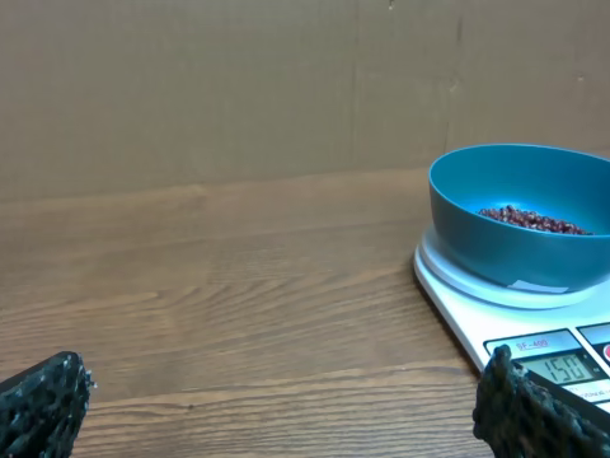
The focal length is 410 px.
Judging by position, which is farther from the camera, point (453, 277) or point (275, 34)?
point (275, 34)

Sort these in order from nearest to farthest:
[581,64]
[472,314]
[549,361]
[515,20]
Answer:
[549,361] → [472,314] → [515,20] → [581,64]

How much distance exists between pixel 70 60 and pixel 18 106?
0.095 m

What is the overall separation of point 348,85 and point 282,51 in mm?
101

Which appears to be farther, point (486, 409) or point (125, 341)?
point (125, 341)

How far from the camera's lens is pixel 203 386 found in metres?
0.295

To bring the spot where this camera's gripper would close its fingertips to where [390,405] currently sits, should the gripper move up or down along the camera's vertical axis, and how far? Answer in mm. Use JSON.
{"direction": "down", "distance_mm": 84}

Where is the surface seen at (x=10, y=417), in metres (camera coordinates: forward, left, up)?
(0.068, 0.051, -0.032)

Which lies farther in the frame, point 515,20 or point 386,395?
point 515,20

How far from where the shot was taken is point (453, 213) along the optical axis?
12.27 inches

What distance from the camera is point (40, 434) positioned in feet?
0.254

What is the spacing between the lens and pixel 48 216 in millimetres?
534

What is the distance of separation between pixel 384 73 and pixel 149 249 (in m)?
0.387

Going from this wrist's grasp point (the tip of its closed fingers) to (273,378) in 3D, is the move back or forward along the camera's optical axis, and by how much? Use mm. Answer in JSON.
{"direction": "forward", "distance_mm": 205}

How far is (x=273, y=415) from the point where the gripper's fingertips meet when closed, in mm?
201

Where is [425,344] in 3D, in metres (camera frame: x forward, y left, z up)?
(0.325, -0.093, -0.090)

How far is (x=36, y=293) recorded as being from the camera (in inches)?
15.39

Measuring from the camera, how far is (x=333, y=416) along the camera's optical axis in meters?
0.272

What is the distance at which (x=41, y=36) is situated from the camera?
19.06 inches

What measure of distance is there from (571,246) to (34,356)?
0.402m

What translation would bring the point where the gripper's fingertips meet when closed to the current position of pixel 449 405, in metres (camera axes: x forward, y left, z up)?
(0.183, -0.101, -0.084)

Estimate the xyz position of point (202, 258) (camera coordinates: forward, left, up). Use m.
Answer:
(0.436, 0.109, -0.032)

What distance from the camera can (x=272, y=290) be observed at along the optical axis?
0.388 m

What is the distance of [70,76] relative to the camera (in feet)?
1.675

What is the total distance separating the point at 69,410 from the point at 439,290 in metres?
0.306

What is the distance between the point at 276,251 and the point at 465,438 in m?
0.251

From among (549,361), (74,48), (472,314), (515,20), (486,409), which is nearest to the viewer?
(486,409)
